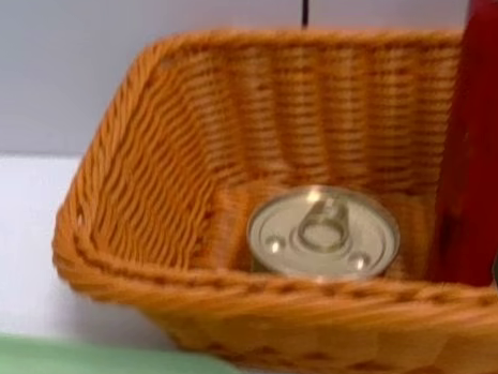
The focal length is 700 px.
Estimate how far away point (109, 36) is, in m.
0.392
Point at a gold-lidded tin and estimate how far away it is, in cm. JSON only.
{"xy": [319, 232], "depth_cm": 31.1}
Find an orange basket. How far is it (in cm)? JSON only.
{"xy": [253, 114], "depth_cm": 38.2}
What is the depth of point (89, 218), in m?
0.273
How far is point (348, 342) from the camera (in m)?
0.276
